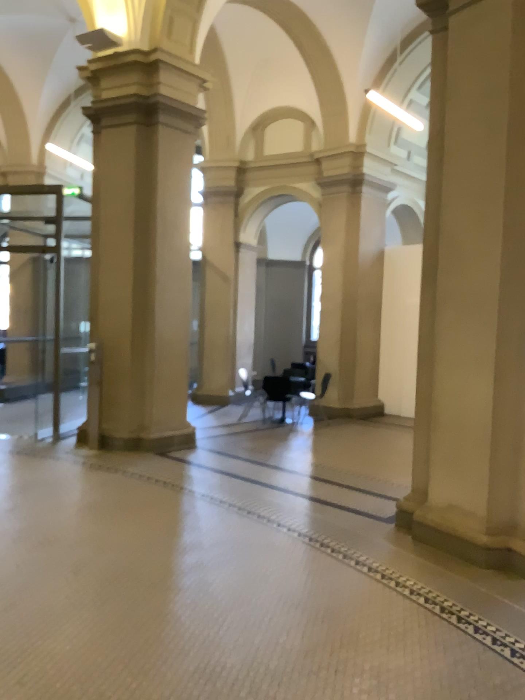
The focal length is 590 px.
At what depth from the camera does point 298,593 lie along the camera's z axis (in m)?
3.51

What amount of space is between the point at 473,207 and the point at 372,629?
9.16ft

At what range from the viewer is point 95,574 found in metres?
3.67

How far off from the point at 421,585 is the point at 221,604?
1261 mm

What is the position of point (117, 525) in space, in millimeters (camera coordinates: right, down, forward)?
(-1101, 1398, 4523)

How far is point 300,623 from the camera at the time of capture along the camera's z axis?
124 inches

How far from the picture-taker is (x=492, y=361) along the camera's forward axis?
12.8 feet

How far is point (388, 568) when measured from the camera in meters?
3.90

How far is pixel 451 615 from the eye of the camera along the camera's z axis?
3.31m

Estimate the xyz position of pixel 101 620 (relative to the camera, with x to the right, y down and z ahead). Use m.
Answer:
(-0.84, 1.47, 3.11)

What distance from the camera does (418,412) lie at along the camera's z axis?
14.7 ft

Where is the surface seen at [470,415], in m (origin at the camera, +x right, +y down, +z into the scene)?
(1.45, 0.51, 4.11)

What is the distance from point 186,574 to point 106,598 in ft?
1.76

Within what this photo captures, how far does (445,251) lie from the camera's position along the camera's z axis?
4340 millimetres

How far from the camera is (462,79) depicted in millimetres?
4219

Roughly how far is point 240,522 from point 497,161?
3247 mm
